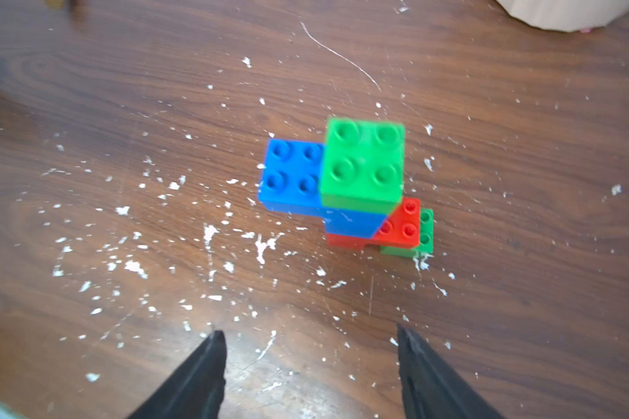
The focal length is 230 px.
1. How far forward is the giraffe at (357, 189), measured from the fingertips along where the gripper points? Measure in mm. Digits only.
26
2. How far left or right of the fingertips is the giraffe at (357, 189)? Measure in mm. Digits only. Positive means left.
-20
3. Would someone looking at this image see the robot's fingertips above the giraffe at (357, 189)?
no
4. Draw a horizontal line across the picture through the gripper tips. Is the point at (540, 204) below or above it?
above
